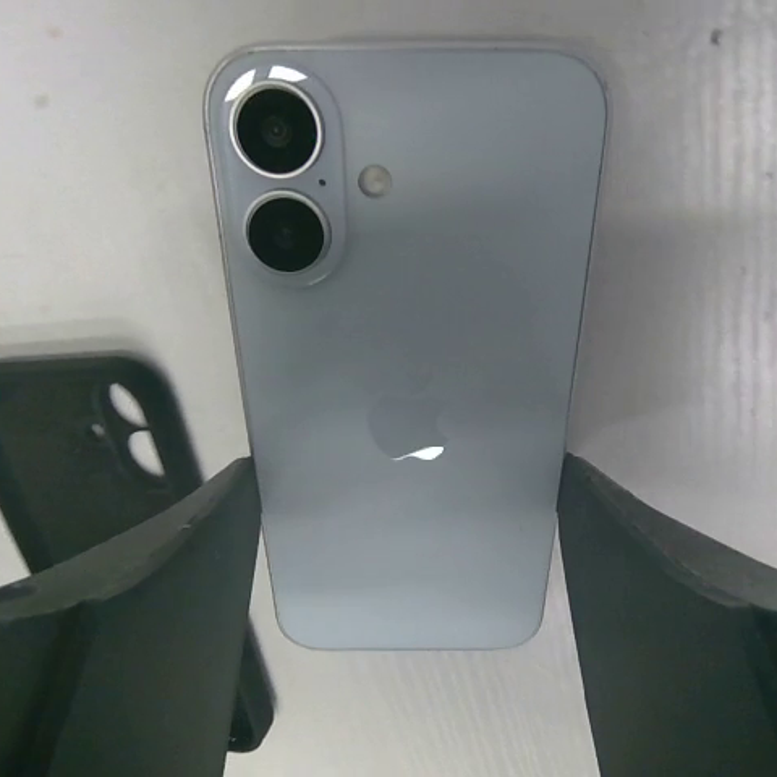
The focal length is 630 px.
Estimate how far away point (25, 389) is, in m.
0.193
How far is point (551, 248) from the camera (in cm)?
11.5
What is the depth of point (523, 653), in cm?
18.8
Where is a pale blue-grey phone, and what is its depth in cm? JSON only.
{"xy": [407, 186], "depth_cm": 10.9}
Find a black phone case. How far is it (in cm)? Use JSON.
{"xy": [47, 436], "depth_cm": 20.0}
